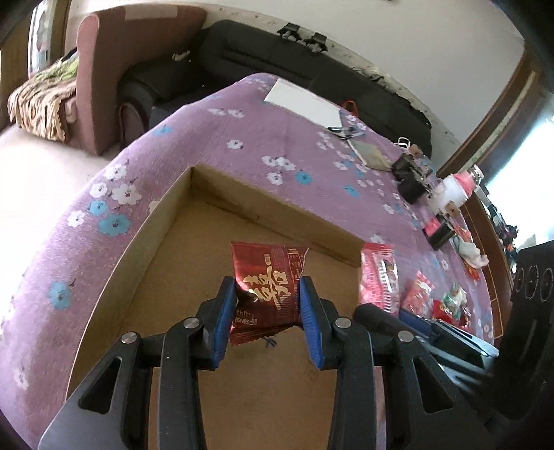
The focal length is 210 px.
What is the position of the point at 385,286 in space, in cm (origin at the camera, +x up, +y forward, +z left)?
(-4.3, 13.2, -8.6)

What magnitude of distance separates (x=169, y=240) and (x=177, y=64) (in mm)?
1298

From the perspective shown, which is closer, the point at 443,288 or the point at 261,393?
the point at 261,393

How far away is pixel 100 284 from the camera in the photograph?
0.366 ft

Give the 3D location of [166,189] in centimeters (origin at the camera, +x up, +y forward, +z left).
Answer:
(3.4, 17.5, 9.0)

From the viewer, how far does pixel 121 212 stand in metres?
0.14

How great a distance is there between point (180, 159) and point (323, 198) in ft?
0.57

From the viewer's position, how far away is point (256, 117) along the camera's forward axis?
12.21 inches

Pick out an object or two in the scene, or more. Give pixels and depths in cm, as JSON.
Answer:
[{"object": "purple flowered tablecloth", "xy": [242, 138], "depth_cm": 26.2}, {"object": "open cardboard box", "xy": [166, 215], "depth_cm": 14.4}]

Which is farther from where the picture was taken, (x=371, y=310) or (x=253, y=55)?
(x=253, y=55)

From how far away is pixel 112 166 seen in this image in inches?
6.47

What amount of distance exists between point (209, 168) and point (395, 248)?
0.27m

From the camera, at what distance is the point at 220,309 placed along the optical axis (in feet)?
0.28

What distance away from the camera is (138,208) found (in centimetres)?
15.3

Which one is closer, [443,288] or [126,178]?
[126,178]

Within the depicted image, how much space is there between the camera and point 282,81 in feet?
1.53

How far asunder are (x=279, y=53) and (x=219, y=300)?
1.44m

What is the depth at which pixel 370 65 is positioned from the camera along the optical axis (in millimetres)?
1058
